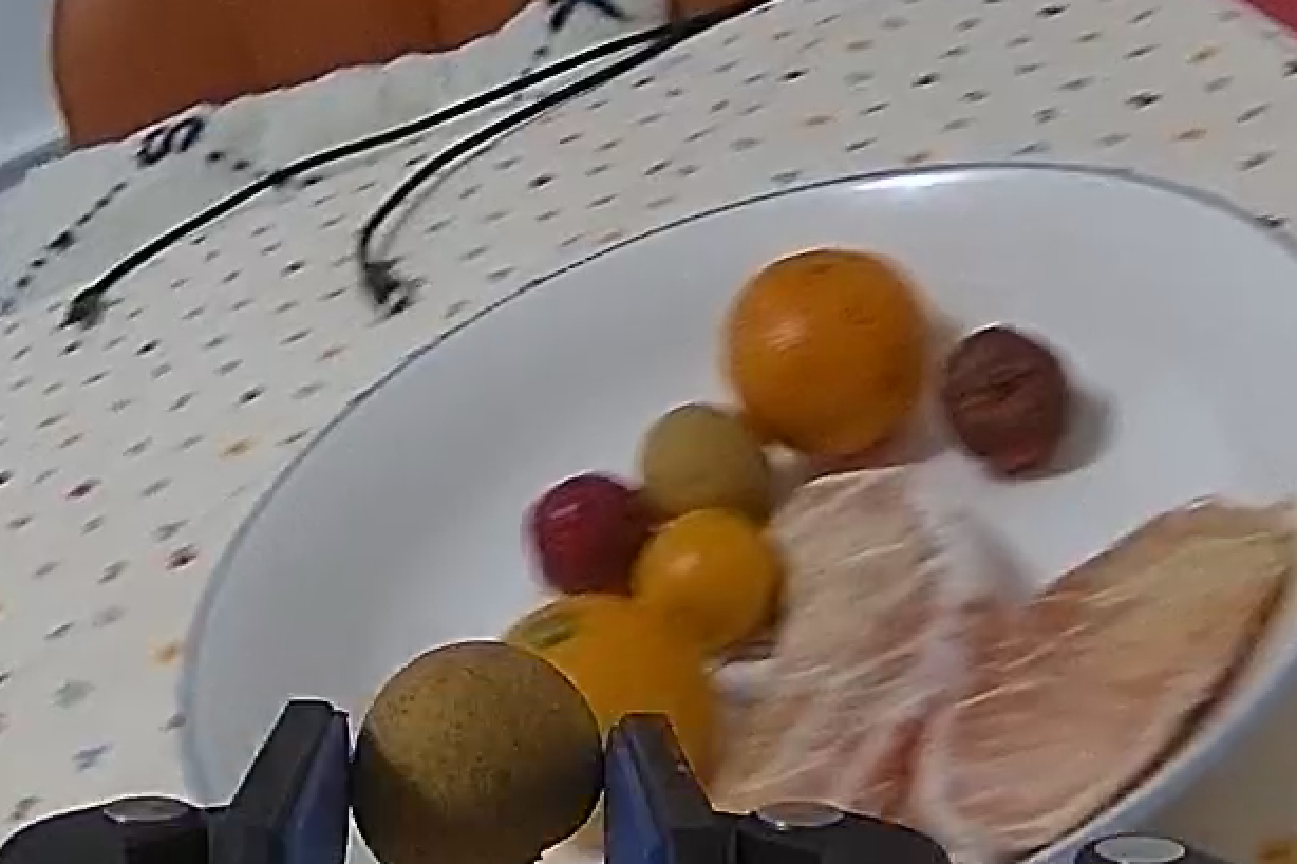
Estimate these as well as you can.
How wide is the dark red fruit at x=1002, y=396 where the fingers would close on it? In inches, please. Approximately 1.0 inches.
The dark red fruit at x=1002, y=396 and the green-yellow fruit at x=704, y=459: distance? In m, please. It comes to 0.056 meters.
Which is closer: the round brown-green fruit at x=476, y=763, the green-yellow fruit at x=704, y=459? Looks like the round brown-green fruit.
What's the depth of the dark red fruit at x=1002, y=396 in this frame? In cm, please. Looks like 27.4 centimeters.
